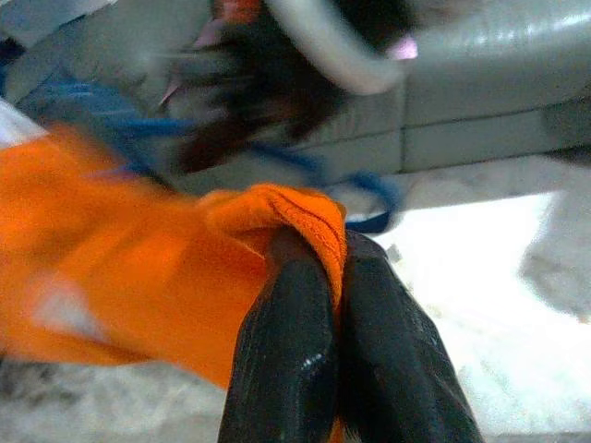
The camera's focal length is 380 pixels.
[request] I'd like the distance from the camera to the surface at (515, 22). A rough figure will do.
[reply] 77 cm.
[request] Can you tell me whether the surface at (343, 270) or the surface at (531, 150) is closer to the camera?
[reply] The surface at (343, 270).
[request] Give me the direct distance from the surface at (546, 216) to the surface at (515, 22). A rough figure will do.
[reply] 46 cm.
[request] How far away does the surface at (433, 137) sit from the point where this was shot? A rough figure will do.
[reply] 93 cm.
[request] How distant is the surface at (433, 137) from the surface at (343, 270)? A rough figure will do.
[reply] 95 cm.
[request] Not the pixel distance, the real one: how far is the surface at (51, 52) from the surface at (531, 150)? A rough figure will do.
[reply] 124 cm.
